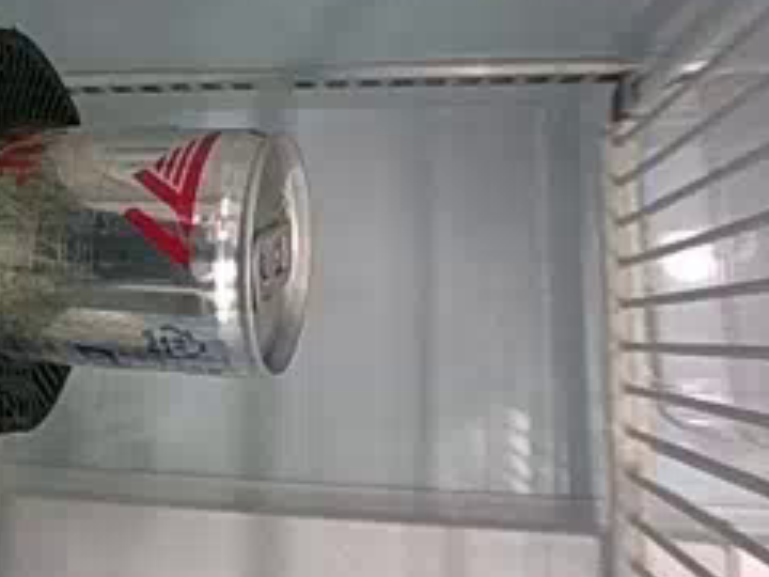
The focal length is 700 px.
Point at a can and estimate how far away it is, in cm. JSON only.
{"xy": [107, 245], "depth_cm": 12.9}
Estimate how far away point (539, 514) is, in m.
0.30
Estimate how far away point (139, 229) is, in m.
0.13
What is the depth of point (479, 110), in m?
0.33
